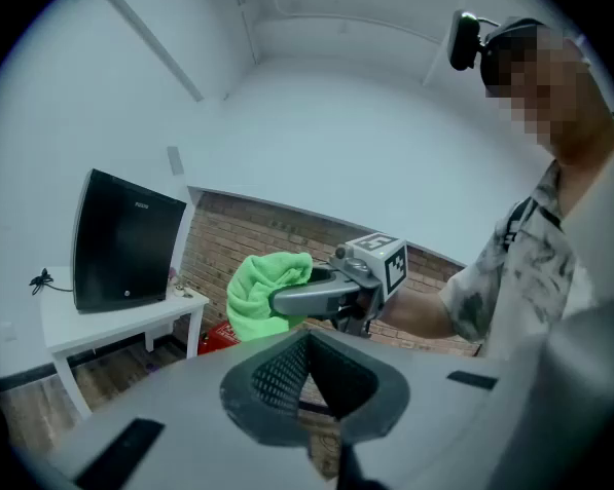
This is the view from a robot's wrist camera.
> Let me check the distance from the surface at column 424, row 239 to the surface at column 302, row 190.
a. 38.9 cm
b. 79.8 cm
b.
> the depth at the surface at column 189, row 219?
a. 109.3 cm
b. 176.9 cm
a.
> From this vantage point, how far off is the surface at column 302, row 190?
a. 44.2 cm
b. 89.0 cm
b.
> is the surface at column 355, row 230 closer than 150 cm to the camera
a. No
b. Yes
b.
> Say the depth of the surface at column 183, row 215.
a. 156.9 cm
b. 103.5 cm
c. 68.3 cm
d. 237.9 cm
b.
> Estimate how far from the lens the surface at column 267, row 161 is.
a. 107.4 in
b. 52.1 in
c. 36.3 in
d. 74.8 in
c.
